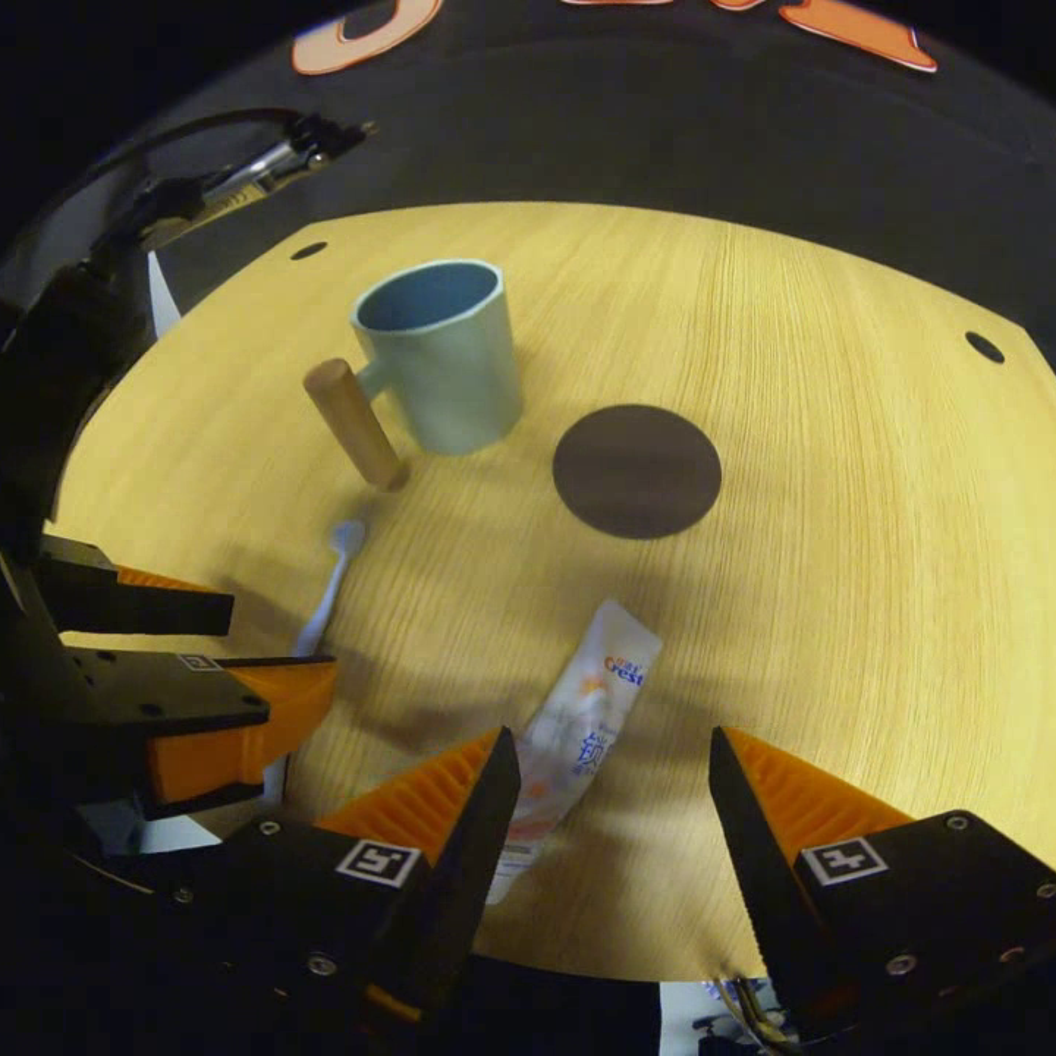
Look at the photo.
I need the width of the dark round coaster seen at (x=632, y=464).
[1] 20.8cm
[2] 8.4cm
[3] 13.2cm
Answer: 2
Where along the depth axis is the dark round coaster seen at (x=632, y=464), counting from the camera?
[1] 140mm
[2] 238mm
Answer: 2
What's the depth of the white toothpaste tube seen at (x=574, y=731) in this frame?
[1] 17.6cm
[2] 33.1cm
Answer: 1
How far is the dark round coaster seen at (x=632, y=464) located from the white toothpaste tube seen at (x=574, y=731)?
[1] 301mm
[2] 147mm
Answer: 2
